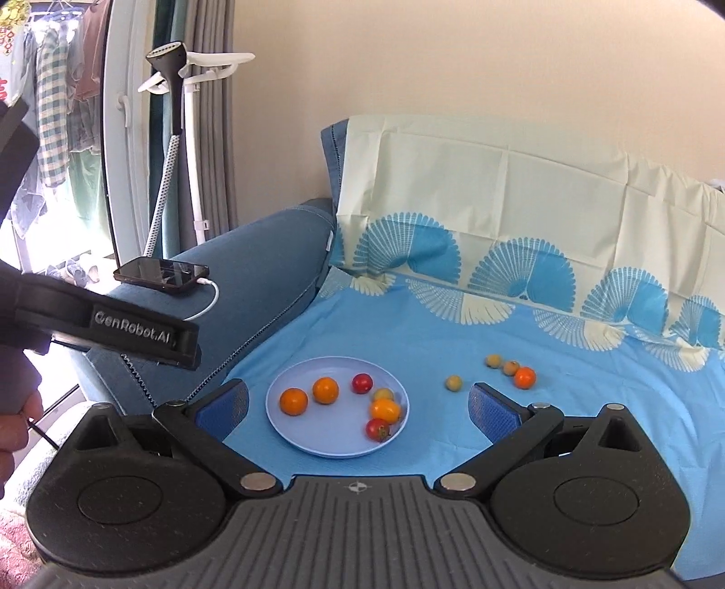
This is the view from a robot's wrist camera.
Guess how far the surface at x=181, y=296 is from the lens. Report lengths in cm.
41.4cm
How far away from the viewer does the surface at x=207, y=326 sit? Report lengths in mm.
432mm
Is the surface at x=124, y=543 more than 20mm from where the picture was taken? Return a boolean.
true
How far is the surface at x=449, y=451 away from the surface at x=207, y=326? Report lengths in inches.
14.2in
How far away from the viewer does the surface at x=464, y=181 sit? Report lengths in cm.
70.5cm
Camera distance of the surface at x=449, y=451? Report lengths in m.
0.398m
